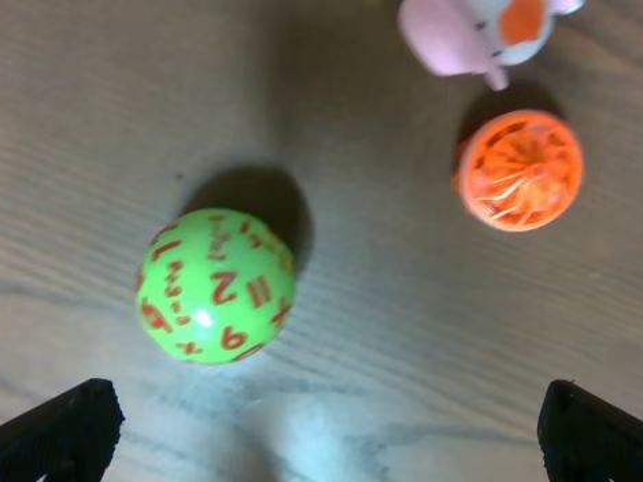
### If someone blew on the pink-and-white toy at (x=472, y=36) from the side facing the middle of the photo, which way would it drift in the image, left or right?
Right

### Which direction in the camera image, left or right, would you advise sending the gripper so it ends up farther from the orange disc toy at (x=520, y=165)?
Left

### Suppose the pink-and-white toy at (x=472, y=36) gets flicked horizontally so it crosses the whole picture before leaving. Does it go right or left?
Left

